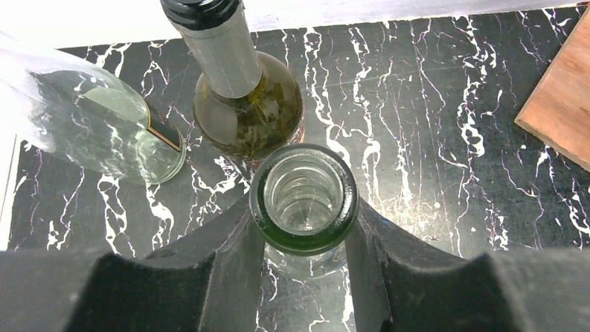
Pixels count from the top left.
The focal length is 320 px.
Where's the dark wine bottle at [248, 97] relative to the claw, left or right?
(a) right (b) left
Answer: (b)
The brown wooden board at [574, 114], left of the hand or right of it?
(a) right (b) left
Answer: (a)
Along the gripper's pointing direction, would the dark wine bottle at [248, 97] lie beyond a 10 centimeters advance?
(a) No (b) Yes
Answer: (a)
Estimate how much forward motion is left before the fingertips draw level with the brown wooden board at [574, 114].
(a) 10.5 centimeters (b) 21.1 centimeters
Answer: (b)
